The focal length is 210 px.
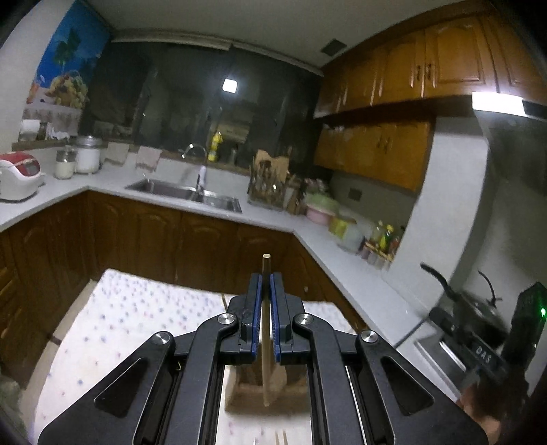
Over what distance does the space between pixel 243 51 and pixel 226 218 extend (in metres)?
1.621

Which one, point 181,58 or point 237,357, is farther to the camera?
point 181,58

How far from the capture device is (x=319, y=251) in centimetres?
107.9

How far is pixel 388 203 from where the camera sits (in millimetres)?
1255

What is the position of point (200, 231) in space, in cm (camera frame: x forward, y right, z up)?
(125.3, -38.5, -3.8)

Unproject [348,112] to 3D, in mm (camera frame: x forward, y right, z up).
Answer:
(1231, 591, 780)

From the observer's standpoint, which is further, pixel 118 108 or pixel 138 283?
pixel 118 108

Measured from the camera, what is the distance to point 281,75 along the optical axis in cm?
164.8

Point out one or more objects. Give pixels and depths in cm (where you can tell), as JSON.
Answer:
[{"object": "thin metal utensil", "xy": [413, 331], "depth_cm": 52.9}, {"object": "dark wok", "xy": [478, 308]}, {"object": "sink", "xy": [184, 195]}, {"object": "blurred wooden utensil holder", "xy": [269, 390]}, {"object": "desk", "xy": [112, 318], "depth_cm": 36.1}, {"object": "wooden chopstick", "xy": [265, 329]}]

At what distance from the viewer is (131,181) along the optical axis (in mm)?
1312

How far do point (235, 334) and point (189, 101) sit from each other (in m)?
2.010

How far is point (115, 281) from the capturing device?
47.8 centimetres

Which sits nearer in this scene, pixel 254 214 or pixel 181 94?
pixel 254 214

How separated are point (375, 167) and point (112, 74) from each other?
2.438 metres

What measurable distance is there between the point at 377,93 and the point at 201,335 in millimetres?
1348

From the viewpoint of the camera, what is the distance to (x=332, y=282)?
2.793 ft

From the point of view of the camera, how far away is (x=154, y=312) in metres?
0.443

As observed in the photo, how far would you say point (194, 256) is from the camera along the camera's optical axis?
51.12 inches
